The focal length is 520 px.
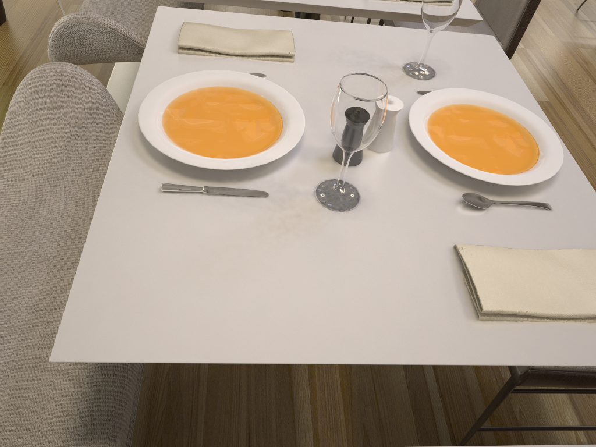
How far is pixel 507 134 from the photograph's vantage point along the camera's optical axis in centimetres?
110

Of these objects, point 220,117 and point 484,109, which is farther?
point 484,109

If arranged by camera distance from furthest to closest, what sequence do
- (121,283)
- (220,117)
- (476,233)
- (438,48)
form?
(438,48), (220,117), (476,233), (121,283)

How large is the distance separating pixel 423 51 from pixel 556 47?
2.44m

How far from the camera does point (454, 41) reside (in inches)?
55.7

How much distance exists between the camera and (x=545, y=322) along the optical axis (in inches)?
30.9

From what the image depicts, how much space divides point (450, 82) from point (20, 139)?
3.50 ft

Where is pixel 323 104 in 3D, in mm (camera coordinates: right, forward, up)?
(57, 1128, 213)

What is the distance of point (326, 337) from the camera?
0.72m

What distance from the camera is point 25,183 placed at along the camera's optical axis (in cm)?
125

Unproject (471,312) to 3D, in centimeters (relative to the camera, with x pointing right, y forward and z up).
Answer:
(26, 78, -17)

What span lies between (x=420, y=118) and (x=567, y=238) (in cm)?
36

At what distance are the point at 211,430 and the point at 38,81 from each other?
979 millimetres

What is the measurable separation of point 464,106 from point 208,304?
2.43 feet

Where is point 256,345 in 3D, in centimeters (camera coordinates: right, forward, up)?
(-6, 70, -20)

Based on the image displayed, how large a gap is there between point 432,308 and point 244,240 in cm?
31

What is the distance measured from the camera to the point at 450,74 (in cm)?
128

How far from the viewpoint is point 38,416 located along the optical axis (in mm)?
856

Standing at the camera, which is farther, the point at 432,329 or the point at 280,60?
the point at 280,60

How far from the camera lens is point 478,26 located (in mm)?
2203

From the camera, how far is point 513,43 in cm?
208

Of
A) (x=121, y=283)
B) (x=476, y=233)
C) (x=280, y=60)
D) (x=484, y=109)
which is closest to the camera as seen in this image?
(x=121, y=283)

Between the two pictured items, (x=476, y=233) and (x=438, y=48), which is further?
(x=438, y=48)
